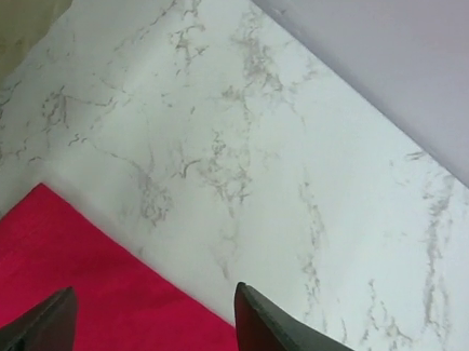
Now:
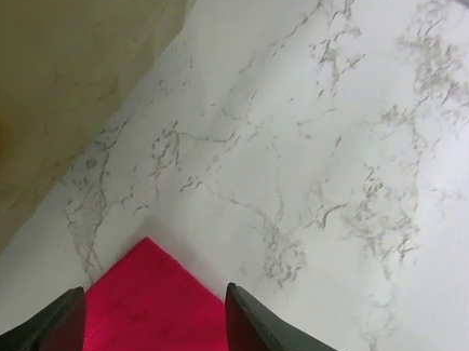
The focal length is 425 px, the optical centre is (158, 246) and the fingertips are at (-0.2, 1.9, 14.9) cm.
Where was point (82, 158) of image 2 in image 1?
out of view
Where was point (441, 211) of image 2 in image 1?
[265, 166]
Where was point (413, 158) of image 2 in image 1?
[245, 126]
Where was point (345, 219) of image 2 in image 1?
[200, 171]
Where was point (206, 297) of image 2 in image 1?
[96, 233]
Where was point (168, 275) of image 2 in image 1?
[62, 216]
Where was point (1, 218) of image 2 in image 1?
out of view
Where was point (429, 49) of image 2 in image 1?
[251, 46]
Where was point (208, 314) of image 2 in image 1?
[98, 248]
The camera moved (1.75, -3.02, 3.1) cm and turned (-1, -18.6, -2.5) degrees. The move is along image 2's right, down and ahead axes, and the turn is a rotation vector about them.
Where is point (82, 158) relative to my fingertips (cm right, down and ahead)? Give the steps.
In image 1: out of view, so can't triangulate
Depth ≈ 17.7 cm
Right of the camera = (x - centre x) × depth / focal length = (82 - 158) × 17.7 / 425 = -3.2 cm
Down from the camera = (y - centre y) × depth / focal length = (158 - 246) × 17.7 / 425 = -3.7 cm
Offset = (right, down, depth) - fingertips = (-3.2, -3.7, 17.7) - (-0.2, 1.9, 14.9) = (-3.0, -5.6, 2.8) cm
Would the fingertips close on that exact spot? no
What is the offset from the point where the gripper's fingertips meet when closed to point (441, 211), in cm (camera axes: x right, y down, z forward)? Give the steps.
In image 1: (265, 166)
Lens distortion: small
With the camera's turn undone = (265, 166) rotated by (1, 18.6, 2.5) degrees = (436, 154)
Parallax in y = 154 - 211 = -57 px
Pixels from centre = 154 - 246 = -92 px
Depth = (focal length × move down - pixels from centre × move ahead) / parallax = (425 × (-3.02) - (-92) × 3.1) / (-57) = (-1283.5 - (-285.2)) / (-57) = -998.3 / (-57) = 17.5 cm
Right of the camera ≈ 11.8 cm
Down from the camera ≈ -1.5 cm
Offset = (right, down, depth) - fingertips = (11.8, -1.5, 17.5) - (-0.2, 1.9, 14.9) = (12.0, -3.4, 2.6) cm
Would the fingertips close on that exact spot? no
